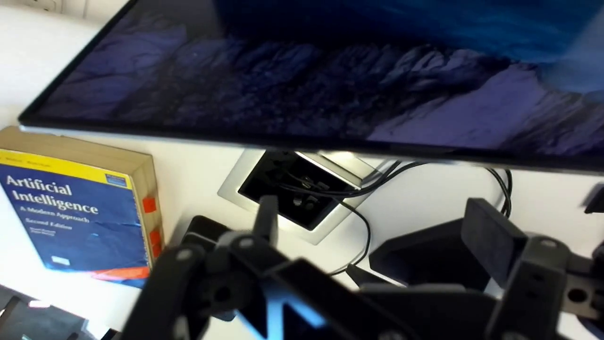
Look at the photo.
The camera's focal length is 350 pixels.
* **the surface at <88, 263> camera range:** 52.6 cm
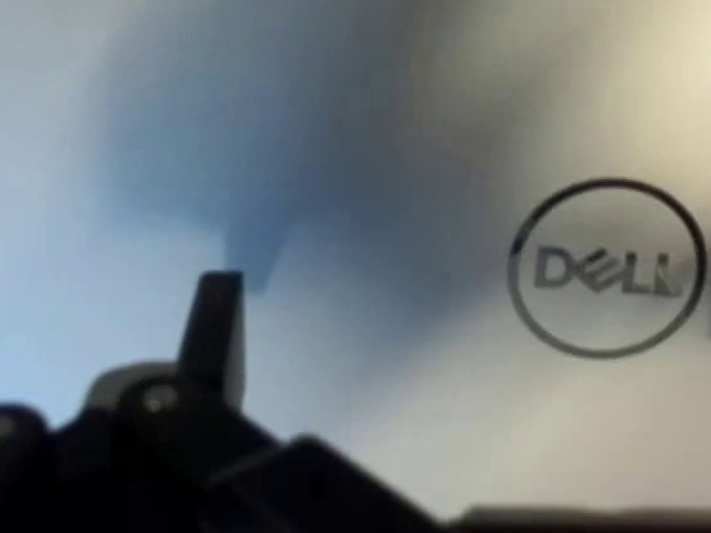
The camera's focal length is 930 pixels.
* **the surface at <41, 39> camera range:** 16.3 cm
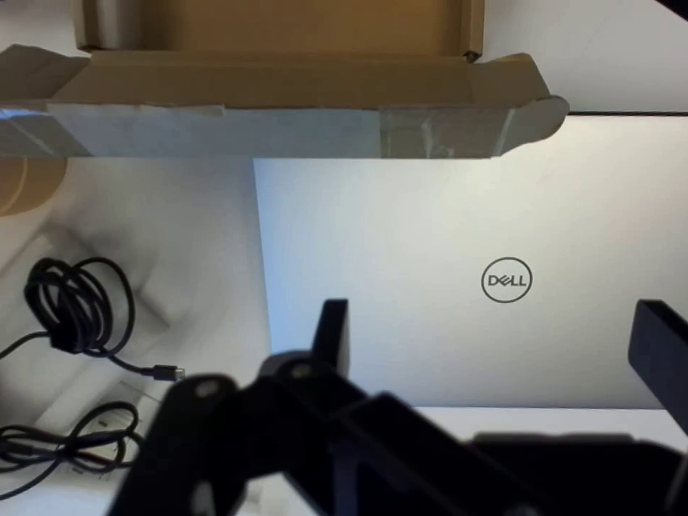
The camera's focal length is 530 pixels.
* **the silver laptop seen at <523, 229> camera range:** 34.7 cm
